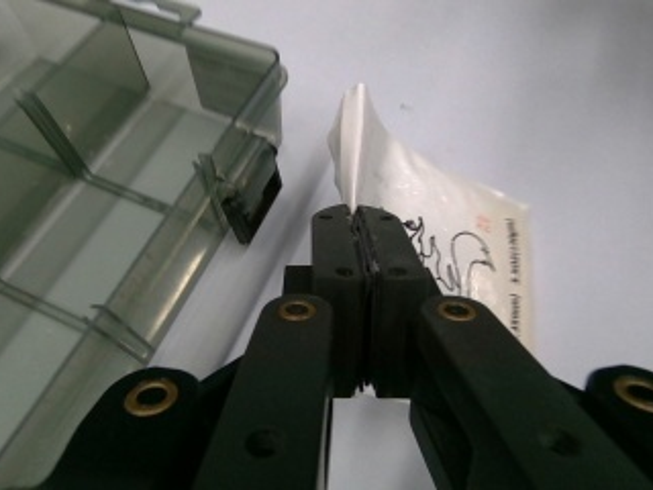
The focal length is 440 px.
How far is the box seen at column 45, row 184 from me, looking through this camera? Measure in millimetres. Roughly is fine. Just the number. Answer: 154
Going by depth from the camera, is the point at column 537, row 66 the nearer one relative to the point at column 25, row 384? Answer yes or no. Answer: no
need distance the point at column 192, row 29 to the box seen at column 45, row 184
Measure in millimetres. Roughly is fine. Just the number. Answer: 75
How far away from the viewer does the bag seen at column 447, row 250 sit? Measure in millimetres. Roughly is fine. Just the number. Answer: 139
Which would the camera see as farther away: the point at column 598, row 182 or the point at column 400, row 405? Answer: point at column 598, row 182
